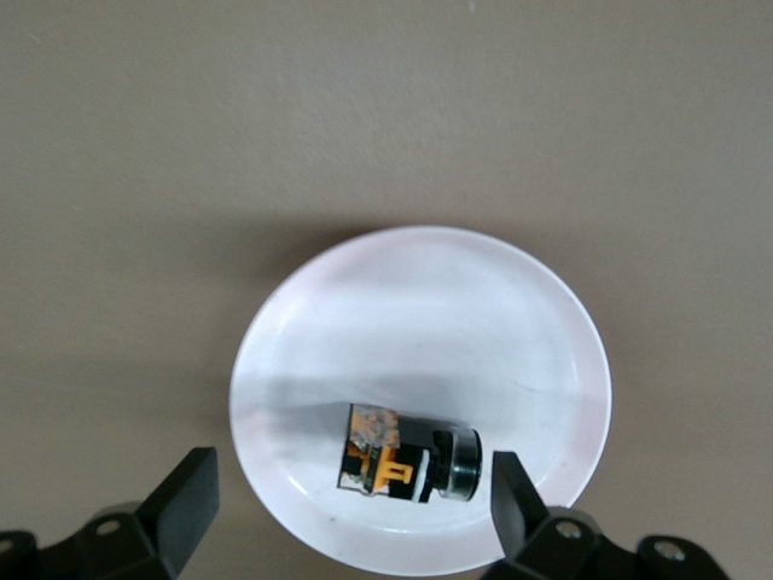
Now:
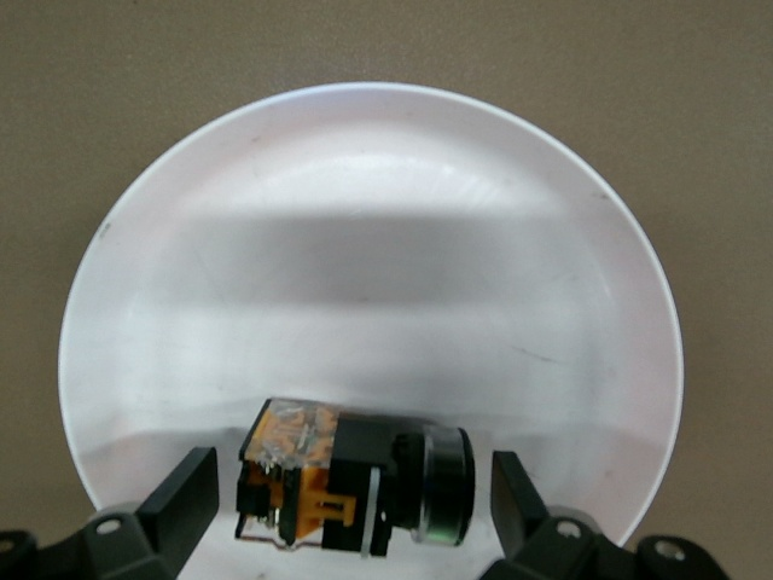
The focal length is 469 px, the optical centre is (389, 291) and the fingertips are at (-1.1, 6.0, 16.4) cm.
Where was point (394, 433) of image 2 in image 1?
[432, 429]
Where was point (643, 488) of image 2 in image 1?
[583, 475]
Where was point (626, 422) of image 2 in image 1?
[576, 433]
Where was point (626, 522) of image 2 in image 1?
[570, 496]
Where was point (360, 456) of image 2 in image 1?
[417, 442]
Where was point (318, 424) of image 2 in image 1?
[386, 422]
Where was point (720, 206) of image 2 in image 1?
[644, 303]
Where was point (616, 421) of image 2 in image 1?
[570, 431]
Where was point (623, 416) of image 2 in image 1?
[575, 429]
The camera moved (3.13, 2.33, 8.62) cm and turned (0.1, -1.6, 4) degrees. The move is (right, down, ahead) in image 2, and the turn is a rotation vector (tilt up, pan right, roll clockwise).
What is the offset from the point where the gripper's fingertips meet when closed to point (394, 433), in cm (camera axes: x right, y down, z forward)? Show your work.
In image 1: (432, 429)
Lens distortion: small
With the camera's turn undone = (432, 429) rotated by (-0.1, 1.6, -4) degrees = (455, 427)
Shift in x = 455 - 394 = 61 px
Pixels from centre = 455 - 389 = 66 px
Depth = (focal length · move right - pixels from centre · move ahead) / shift = (469 · 3.13 - 66 · 8.62) / 61 = (1467.97 - 568.92) / 61 = 899.05 / 61 = 14.7 cm
Right of the camera = (x - centre x) · depth / focal length = (394 - 389) · 14.7 / 469 = 0.2 cm
Down from the camera = (y - centre y) · depth / focal length = (433 - 291) · 14.7 / 469 = 4.5 cm
Offset = (right, down, depth) - fingertips = (0.2, 4.5, 14.7) - (-1.1, 6.0, 16.4) = (1.3, -1.5, -1.7) cm
Would the fingertips close on that exact spot? maybe
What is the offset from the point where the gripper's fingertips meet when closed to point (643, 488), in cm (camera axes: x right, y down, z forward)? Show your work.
In image 1: (583, 475)
Lens distortion: small
With the camera's turn undone = (583, 475) rotated by (-0.1, 1.6, -4) degrees = (611, 464)
Shift in x = 611 - 643 = -32 px
Pixels from centre = 611 - 389 = 222 px
Depth = (focal length · move right - pixels from centre · move ahead) / shift = (469 · 3.13 - 222 · 8.62) / (-32) = (1467.97 - 1913.64) / (-32) = -445.67 / (-32) = 13.9 cm
Right of the camera ≈ 7.7 cm
Down from the camera ≈ 5.9 cm
Offset = (right, down, depth) - fingertips = (7.7, 5.9, 13.9) - (-1.1, 6.0, 16.4) = (8.8, -0.1, -2.5) cm
Would the fingertips close on that exact spot? no
